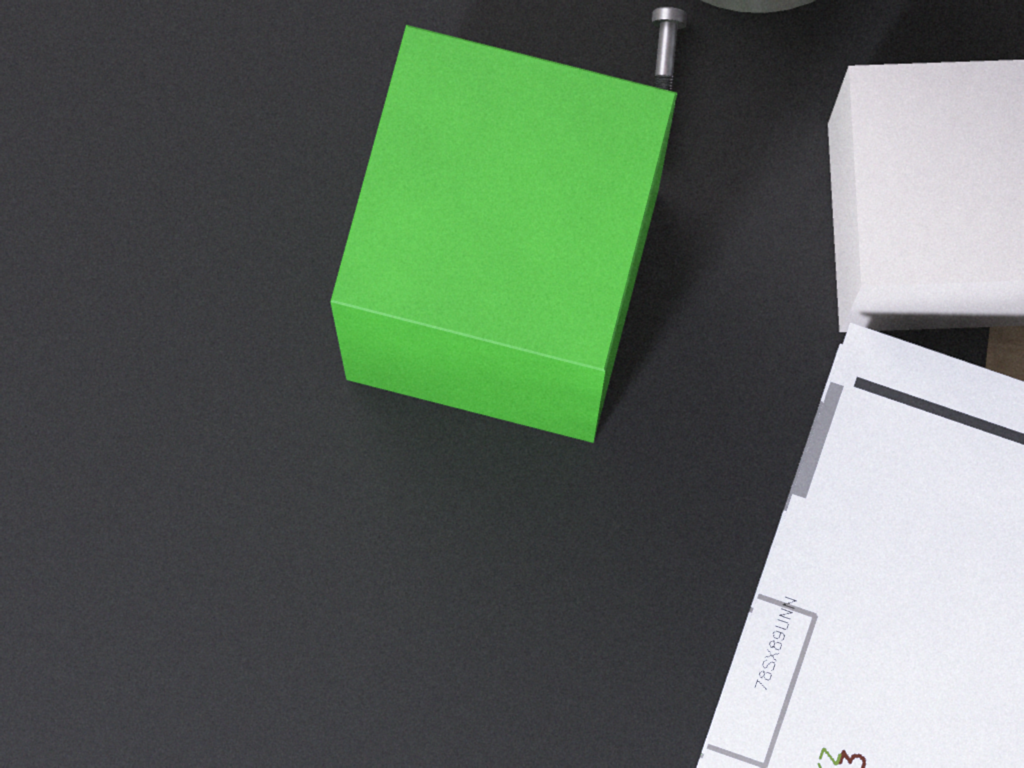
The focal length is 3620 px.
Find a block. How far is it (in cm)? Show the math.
Position in the image: (500, 232)
Edges: (359, 197), (637, 268)
Span in pixels = √((637 - 359)² + (268 - 197)²) = 287 px
True span ≈ 5.6 cm
Distance = focal length × true span / span in pixels = 3620 × 5.6 / 287 = 70.6 cm
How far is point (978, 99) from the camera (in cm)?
74.9
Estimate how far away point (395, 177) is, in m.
0.709
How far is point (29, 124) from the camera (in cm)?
79.5
